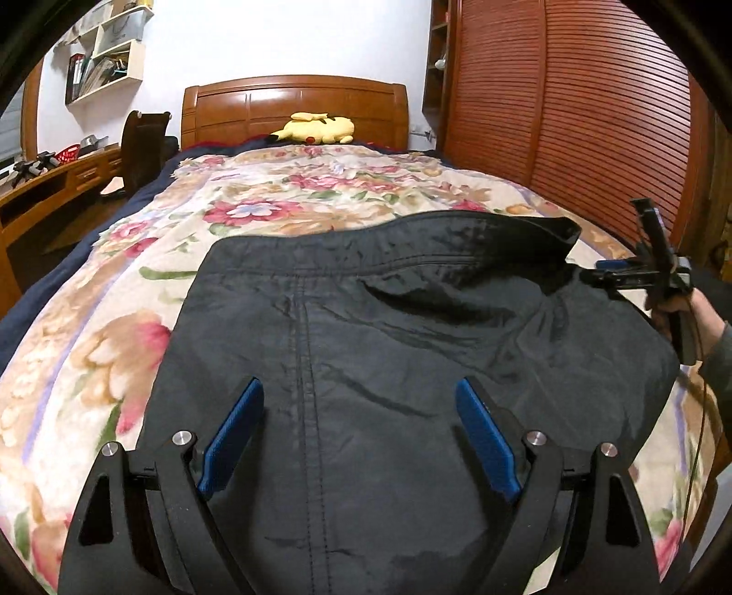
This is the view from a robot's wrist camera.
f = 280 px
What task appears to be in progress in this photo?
Handling or folding clothing
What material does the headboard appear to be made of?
Wood
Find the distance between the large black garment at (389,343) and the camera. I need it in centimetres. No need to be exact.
17
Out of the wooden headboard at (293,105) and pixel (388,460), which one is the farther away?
wooden headboard at (293,105)
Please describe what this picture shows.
A dark garment is spread over a bed with a floral cover while grippers are positioned at it in a bedroom with wooden furniture.
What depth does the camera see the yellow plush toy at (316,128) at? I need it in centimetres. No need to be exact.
125
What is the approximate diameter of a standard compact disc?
A standard compact disc is about 12 centimetres in diameter.
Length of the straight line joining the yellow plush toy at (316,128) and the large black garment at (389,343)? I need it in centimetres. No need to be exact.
146
